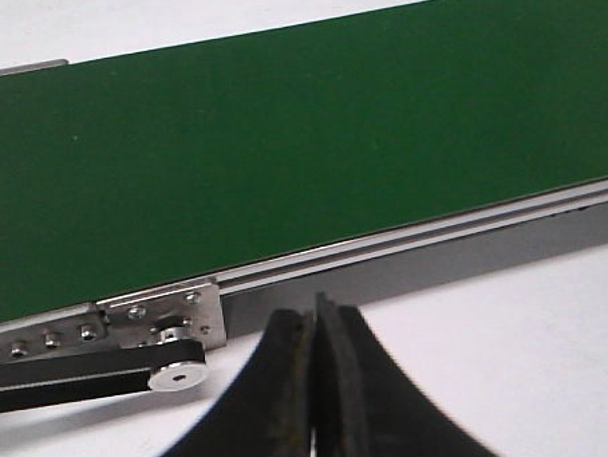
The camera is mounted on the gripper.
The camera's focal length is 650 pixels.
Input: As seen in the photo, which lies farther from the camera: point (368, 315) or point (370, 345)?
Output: Point (368, 315).
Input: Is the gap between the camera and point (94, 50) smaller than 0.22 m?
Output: No.
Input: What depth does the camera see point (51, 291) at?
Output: 0.290 m.
